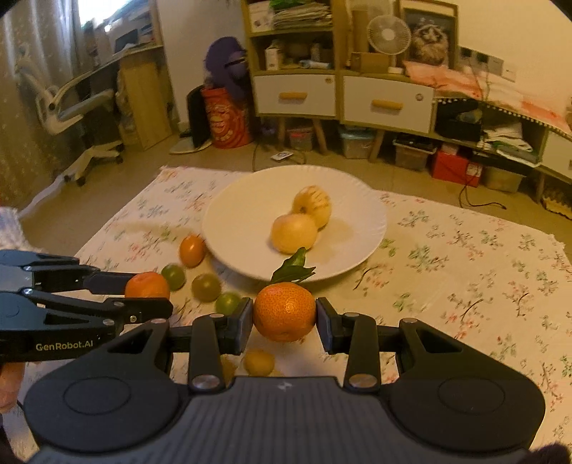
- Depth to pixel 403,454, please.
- 32 mm
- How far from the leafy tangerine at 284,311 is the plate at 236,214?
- 220 mm
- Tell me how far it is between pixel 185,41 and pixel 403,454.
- 1820 mm
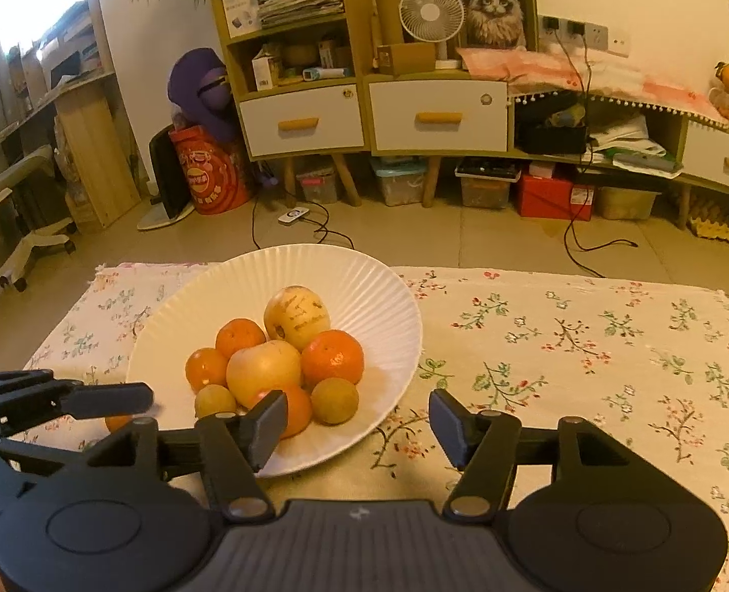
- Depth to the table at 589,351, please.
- 239 mm
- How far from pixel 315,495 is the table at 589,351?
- 212 mm
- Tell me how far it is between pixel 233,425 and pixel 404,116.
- 967 mm
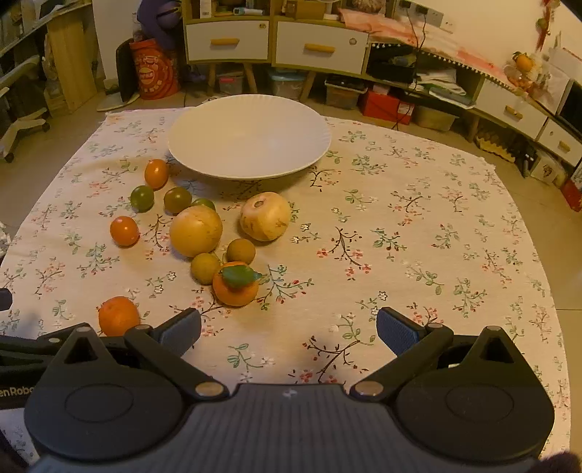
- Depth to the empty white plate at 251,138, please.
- 362 mm
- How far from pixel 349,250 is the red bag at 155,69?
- 1334 mm
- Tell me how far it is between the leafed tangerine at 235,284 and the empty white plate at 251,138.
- 245 mm
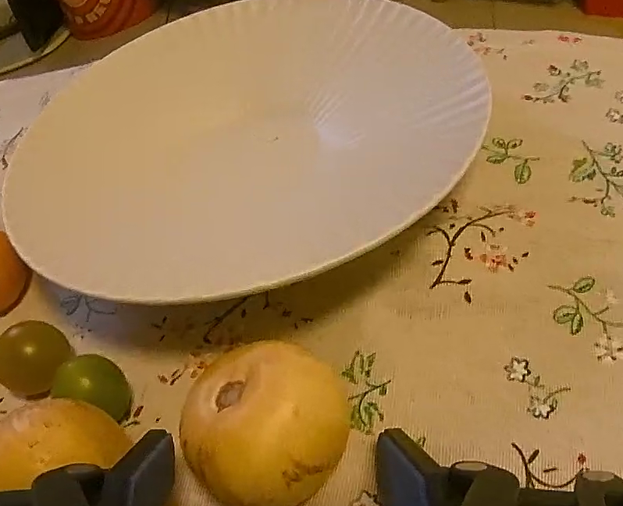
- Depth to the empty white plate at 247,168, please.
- 261 mm
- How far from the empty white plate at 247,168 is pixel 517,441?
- 167 mm
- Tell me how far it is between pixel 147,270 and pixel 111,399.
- 46 mm
